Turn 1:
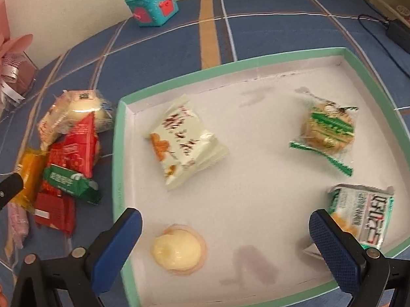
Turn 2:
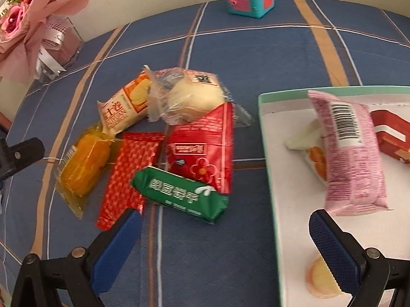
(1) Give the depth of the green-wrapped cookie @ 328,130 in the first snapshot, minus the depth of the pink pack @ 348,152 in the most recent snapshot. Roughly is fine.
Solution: 4 cm
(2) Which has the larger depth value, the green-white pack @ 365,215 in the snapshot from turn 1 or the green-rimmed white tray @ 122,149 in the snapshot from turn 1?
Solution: The green-rimmed white tray
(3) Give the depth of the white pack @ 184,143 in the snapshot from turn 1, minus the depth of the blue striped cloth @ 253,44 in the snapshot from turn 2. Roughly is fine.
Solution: -8 cm
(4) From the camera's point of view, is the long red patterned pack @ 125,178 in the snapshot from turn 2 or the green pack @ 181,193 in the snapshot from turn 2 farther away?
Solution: The long red patterned pack
